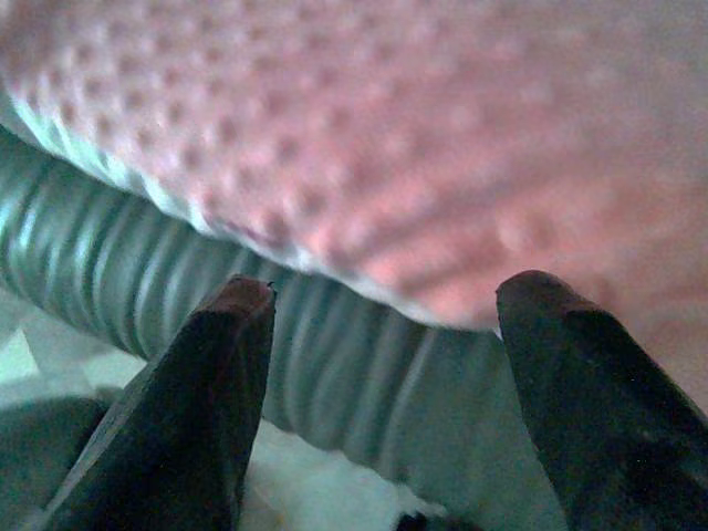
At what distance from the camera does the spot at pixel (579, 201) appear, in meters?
About 0.112 m
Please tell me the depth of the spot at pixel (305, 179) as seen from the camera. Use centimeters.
About 13.7 cm
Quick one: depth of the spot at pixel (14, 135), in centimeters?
About 25.9 cm
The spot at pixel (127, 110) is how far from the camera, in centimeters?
About 17.5 cm
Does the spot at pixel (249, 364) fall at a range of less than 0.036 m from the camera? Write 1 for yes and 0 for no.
0
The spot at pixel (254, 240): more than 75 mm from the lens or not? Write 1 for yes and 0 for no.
1
